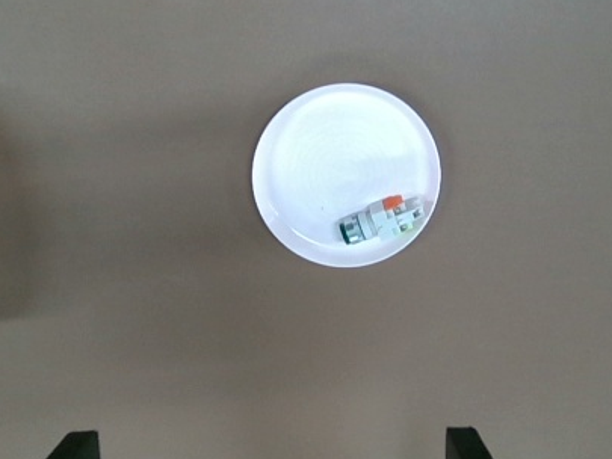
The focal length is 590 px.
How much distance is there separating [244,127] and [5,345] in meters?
0.379

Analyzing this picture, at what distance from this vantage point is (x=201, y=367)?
66.9 cm

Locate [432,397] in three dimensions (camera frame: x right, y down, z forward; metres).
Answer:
(0.145, 0.193, 0.667)

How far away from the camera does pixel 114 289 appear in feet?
2.111

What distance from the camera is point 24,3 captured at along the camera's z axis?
1.819ft

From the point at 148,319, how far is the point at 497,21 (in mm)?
473

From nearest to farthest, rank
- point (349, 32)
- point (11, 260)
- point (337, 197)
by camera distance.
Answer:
point (349, 32) < point (337, 197) < point (11, 260)

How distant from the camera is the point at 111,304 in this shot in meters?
0.649

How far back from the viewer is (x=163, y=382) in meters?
0.677

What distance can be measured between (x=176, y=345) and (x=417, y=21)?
1.401 feet

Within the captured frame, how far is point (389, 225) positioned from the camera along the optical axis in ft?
1.863

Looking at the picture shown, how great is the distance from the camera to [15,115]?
23.17 inches

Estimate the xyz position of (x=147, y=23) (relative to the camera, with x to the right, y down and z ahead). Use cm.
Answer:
(-15.1, -19.6, 55.5)

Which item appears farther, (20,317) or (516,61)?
(20,317)

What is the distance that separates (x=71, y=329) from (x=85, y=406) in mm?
102

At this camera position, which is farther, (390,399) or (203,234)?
(390,399)

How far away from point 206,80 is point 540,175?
0.344 m

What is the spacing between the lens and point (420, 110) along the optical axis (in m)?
0.568

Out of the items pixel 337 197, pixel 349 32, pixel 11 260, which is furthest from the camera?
pixel 11 260

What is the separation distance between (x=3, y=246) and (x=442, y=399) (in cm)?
51.6

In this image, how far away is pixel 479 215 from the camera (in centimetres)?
59.8

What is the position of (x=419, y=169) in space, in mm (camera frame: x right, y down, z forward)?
(112, -59, 580)

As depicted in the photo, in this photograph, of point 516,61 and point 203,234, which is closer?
point 516,61
